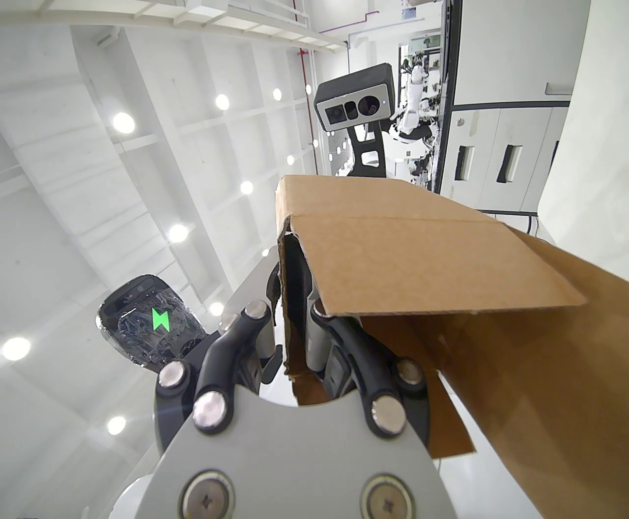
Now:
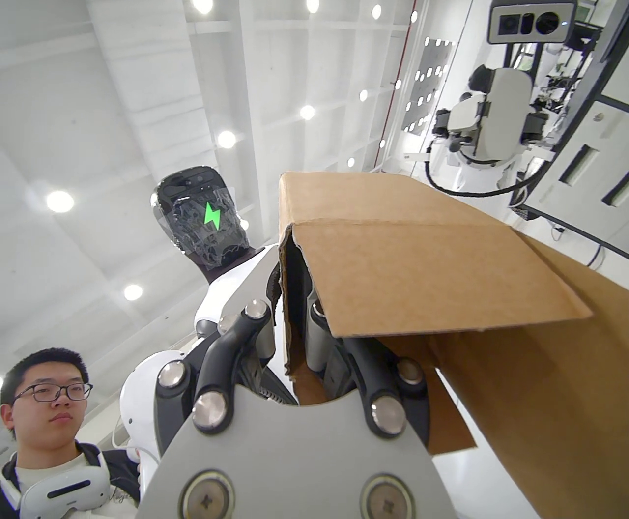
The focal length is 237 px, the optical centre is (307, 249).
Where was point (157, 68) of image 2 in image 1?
[94, 190]
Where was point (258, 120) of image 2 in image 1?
[203, 208]
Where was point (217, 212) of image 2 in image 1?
[164, 314]
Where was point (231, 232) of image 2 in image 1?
[183, 328]
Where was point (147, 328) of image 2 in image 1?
[141, 461]
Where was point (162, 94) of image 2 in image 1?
[104, 211]
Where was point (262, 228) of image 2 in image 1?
hidden
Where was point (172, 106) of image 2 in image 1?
[116, 220]
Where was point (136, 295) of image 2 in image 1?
[120, 427]
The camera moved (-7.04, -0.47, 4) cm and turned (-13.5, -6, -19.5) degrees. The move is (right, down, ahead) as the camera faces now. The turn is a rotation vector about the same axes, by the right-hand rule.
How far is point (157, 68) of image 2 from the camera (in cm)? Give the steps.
Match in image 1: (94, 190)
Lens distortion: too large to triangulate
Depth ≈ 312.0 cm
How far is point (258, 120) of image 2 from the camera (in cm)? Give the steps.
Match in image 1: (203, 208)
Lens distortion: small
Corrected for the turn = (203, 208) rotated by (13.5, 6, 19.5) degrees = (253, 120)
Parallax in x = 253 − 258 = -5 px, too small to triangulate
Depth ≈ 381.7 cm
